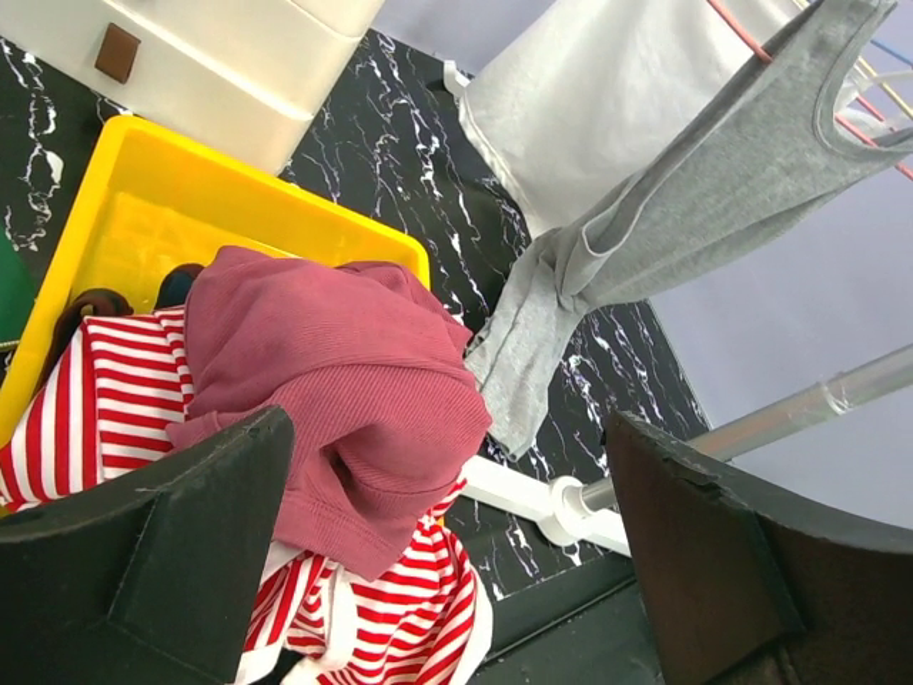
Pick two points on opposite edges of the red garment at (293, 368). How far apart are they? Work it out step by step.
Physical size ≈ 15.2 cm
Edges: (191, 292), (450, 486)
Apparent size = √((450 − 191)² + (486 − 292)²) = 324 px
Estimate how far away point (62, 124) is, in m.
0.396
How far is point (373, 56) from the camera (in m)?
0.703
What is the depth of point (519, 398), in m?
0.547
